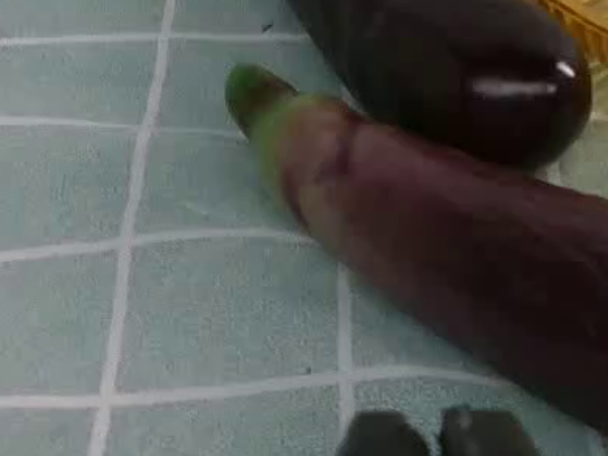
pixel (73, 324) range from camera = 0.29 m
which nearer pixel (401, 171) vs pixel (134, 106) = pixel (401, 171)
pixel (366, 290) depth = 0.29 m
